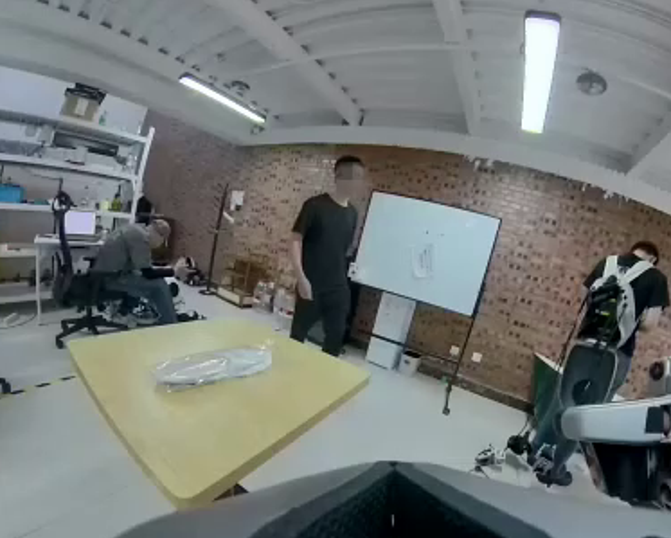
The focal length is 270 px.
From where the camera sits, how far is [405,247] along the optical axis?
247.6 cm

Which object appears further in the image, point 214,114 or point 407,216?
point 214,114

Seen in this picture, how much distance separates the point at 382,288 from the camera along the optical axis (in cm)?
253.9

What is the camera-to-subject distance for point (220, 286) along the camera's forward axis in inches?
172.60

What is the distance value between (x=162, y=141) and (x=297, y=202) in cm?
507.3

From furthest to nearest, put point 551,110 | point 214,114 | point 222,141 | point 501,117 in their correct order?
point 222,141 → point 214,114 → point 501,117 → point 551,110

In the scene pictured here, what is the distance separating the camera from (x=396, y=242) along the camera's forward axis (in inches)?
99.02

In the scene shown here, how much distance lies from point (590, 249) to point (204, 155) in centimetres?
640.0

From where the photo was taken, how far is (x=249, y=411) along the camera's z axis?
1.600ft

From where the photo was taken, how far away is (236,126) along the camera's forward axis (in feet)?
14.429

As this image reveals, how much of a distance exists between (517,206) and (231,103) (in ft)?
11.245

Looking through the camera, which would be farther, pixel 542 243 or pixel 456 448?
pixel 542 243

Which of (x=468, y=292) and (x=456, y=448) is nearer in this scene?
(x=456, y=448)

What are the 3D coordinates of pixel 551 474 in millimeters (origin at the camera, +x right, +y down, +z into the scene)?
(1408, 1320, 1105)

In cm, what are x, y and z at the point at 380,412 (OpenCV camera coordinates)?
(32.6, 111.5, 189.9)

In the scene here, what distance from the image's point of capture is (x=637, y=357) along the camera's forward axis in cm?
168.9

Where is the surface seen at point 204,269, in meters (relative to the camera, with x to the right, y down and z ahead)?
(-2.403, -0.061, 4.971)

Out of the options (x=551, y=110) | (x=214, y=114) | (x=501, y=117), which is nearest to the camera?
(x=551, y=110)

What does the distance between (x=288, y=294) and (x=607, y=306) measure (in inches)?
128.32

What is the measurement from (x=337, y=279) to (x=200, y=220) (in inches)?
164.50

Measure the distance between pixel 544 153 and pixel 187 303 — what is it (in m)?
4.733

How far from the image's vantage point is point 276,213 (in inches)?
163.69

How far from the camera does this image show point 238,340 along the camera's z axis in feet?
2.711
